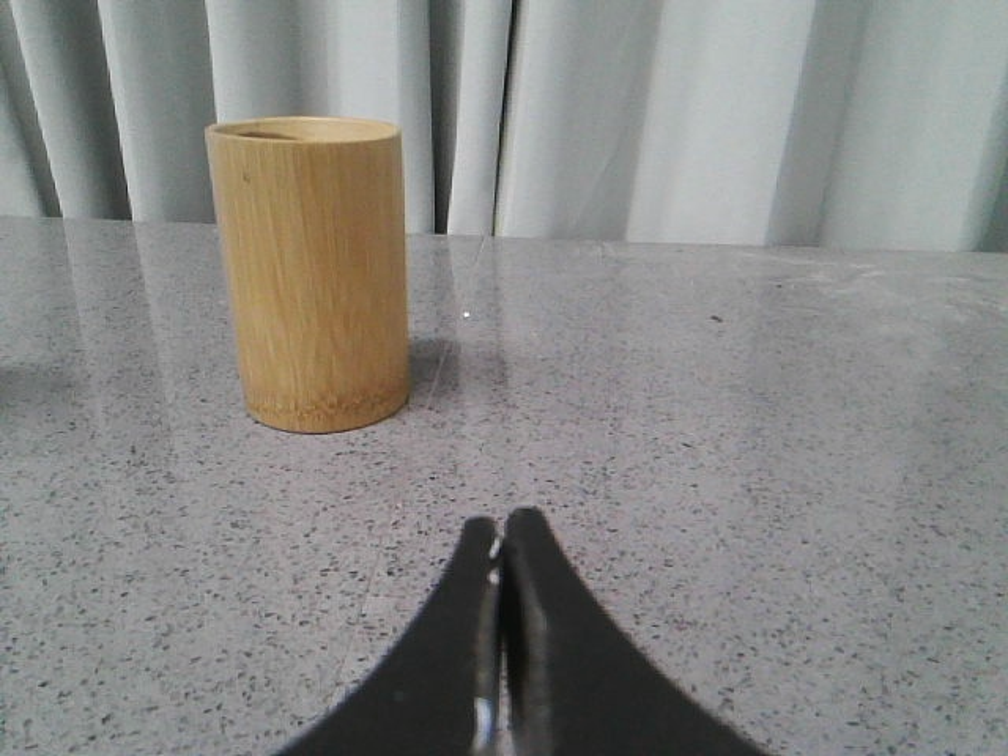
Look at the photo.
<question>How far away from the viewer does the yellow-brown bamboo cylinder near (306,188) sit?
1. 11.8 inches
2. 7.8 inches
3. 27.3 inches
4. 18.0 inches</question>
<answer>1. 11.8 inches</answer>
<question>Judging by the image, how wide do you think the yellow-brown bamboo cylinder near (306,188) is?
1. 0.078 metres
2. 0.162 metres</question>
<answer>1. 0.078 metres</answer>
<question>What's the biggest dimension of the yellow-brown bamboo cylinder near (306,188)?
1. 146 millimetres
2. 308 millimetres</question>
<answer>1. 146 millimetres</answer>
